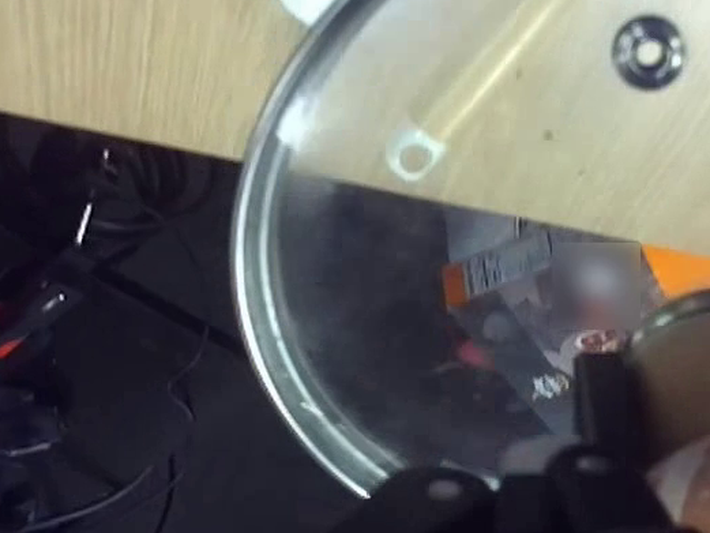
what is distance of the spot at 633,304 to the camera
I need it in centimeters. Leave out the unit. 19.0
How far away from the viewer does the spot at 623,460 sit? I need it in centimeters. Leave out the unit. 12.8
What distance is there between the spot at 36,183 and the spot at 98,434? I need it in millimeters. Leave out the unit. 229
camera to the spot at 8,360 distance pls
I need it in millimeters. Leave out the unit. 674
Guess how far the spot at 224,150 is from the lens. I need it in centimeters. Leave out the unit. 53.4
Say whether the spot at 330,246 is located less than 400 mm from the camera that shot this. yes
